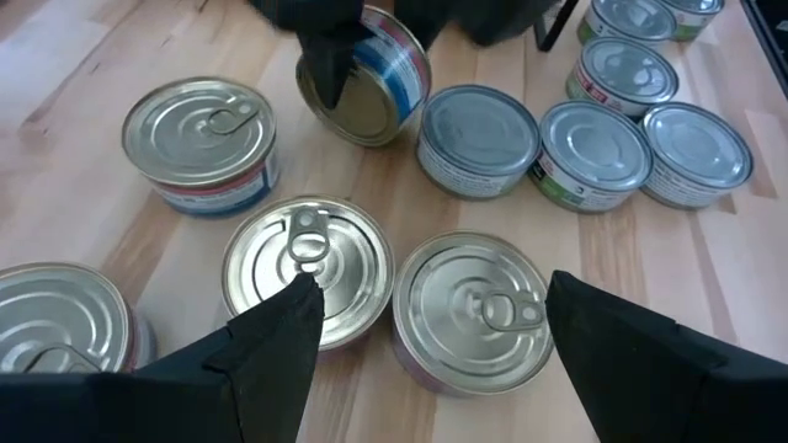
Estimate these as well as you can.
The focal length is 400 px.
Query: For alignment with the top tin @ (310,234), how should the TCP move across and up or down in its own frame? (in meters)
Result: 0.059m to the left, 0.026m down
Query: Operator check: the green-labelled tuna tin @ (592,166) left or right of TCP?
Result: right
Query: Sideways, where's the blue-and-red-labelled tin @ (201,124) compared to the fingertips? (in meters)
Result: 0.135m to the left
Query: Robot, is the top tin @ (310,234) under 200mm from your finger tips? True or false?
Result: true
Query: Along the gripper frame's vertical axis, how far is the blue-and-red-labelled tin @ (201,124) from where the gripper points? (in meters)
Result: 0.030m up
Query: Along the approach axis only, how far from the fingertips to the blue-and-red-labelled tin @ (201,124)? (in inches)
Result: about 6.3in
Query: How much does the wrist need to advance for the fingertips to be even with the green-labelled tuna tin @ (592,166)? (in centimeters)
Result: about 19.1cm
